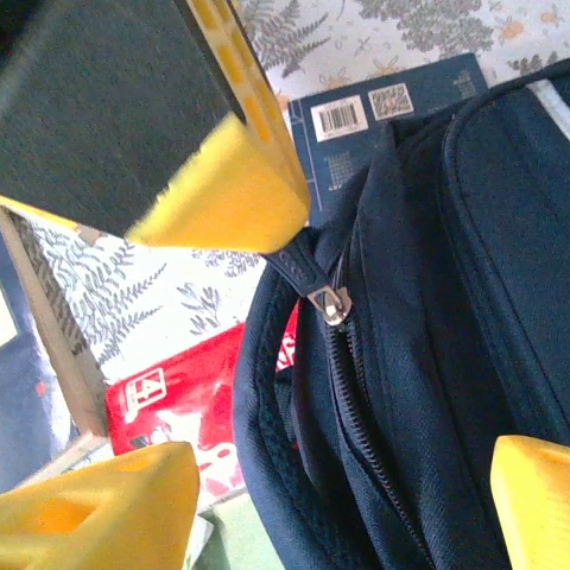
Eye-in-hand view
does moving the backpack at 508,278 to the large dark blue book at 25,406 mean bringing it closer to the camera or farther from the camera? farther
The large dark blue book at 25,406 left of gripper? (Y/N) Y
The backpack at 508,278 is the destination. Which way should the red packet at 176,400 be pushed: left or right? right
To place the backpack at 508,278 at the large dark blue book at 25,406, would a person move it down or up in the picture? down
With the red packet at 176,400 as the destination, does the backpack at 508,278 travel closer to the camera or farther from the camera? farther
